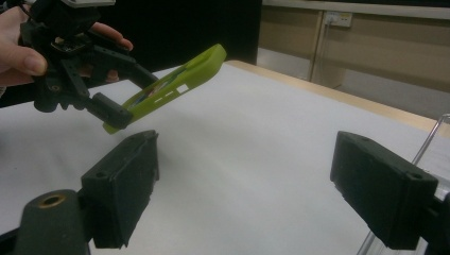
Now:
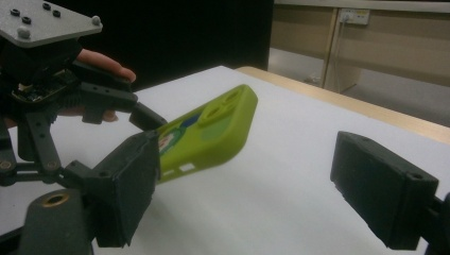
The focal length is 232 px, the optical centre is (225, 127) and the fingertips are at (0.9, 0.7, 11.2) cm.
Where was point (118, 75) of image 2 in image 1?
[120, 44]
